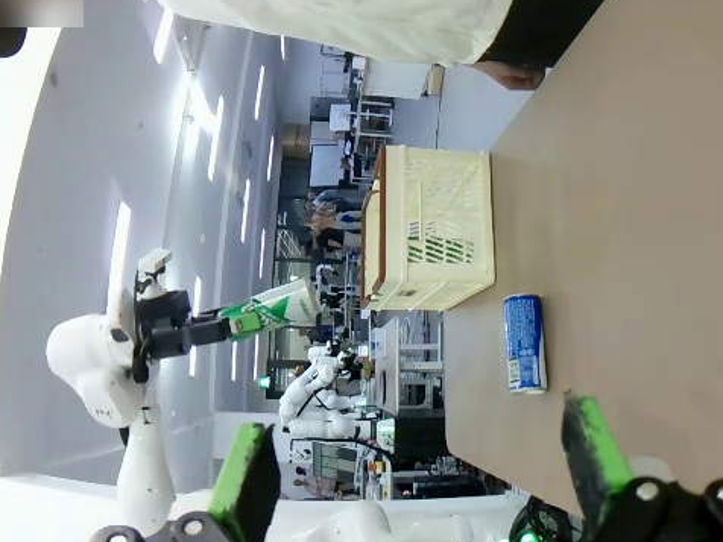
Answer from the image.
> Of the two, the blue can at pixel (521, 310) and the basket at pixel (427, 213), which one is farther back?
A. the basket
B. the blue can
A.
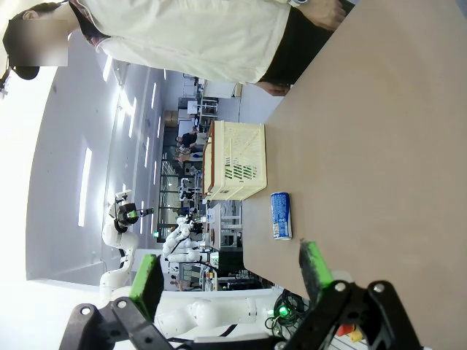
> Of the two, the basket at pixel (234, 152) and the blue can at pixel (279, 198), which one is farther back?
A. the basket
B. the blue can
A.
